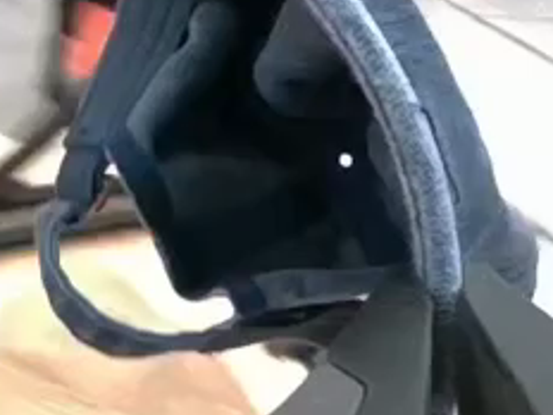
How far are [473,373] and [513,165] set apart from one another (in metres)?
3.261

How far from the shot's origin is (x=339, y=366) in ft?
0.243

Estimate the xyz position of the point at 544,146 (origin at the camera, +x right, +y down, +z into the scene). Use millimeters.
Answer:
(1232, -278, 3412)

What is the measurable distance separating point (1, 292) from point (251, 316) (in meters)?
0.551

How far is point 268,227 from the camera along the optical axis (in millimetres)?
139

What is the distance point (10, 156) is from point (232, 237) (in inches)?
21.04

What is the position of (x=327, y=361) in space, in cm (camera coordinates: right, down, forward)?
(0.5, 1.5, 7.6)

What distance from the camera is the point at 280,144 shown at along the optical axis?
0.448 feet

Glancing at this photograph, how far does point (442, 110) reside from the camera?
0.106 meters

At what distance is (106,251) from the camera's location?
0.707m

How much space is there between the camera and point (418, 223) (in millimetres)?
95

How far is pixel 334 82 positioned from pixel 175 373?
1.232 feet

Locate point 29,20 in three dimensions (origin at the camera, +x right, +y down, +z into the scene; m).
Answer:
(-1.010, -0.780, 3.302)

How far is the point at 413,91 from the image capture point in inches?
4.00

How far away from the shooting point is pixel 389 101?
93 mm

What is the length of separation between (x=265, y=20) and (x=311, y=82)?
0.014 metres

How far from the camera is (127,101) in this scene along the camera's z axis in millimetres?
136

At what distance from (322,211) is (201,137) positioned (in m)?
0.025
